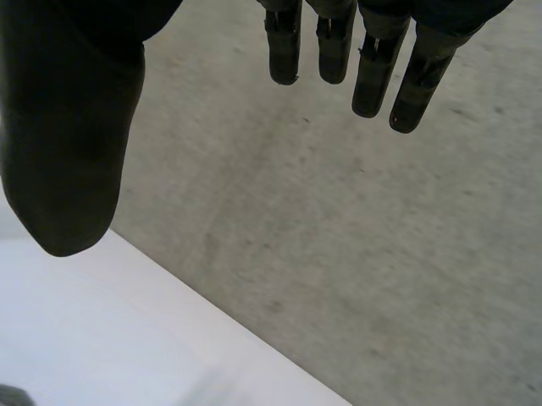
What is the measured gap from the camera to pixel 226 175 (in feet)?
2.316

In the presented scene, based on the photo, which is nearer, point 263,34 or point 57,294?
point 57,294

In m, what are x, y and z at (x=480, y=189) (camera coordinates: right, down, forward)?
(0.376, -0.020, 0.585)

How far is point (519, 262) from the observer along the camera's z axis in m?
0.567

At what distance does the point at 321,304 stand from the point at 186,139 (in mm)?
447

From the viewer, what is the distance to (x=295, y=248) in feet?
2.179

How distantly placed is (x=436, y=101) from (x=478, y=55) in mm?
106

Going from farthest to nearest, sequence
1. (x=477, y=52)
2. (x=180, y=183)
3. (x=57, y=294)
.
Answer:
(x=180, y=183)
(x=477, y=52)
(x=57, y=294)

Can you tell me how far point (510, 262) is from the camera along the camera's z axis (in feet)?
1.871

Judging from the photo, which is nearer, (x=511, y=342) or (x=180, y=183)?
(x=511, y=342)

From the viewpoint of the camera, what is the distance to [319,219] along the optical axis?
65.4 cm

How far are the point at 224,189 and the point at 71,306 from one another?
0.347 meters

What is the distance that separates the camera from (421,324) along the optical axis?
60.3cm

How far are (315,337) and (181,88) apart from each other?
0.596m

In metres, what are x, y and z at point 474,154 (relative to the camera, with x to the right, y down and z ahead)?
(0.368, -0.082, 0.589)

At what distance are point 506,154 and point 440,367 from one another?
0.396m

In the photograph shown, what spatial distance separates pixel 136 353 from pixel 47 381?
0.114 meters

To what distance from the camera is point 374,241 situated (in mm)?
627

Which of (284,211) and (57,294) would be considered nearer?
(57,294)

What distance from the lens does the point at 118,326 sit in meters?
0.490

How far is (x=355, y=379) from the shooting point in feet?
2.064

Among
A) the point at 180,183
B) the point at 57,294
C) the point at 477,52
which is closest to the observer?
the point at 57,294

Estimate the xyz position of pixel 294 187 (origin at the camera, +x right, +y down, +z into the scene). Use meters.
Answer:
(0.052, -0.026, 0.668)
